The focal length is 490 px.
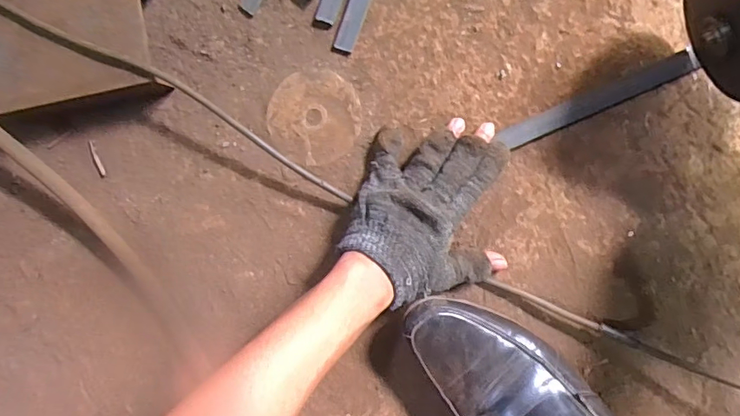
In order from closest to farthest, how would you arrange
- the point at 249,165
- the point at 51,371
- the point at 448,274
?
the point at 448,274
the point at 249,165
the point at 51,371

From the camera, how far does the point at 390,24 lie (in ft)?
1.49

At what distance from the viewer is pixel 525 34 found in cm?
44.5

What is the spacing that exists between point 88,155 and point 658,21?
56.1 centimetres

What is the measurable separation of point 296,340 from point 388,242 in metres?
0.12

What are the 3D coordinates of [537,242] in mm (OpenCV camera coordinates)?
(151, 31, 456)

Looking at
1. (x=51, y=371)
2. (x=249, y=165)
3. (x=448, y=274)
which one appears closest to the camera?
(x=448, y=274)

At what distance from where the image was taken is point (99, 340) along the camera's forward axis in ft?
1.71

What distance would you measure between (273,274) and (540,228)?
25.6cm

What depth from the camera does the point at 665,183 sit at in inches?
17.37

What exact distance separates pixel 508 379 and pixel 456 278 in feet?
0.30

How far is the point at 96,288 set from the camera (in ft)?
1.72

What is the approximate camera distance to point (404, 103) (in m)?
0.46

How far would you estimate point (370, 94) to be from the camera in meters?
0.46

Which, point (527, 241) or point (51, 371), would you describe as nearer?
point (527, 241)

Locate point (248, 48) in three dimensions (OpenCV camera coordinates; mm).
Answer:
(-121, -158, 476)

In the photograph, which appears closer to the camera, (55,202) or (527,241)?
(527,241)

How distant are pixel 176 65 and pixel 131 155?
0.11 meters

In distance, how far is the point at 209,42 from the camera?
1.570ft

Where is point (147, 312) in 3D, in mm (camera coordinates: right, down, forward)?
(-240, 112, 515)

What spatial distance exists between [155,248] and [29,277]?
15.9 cm

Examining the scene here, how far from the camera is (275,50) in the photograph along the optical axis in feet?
1.55
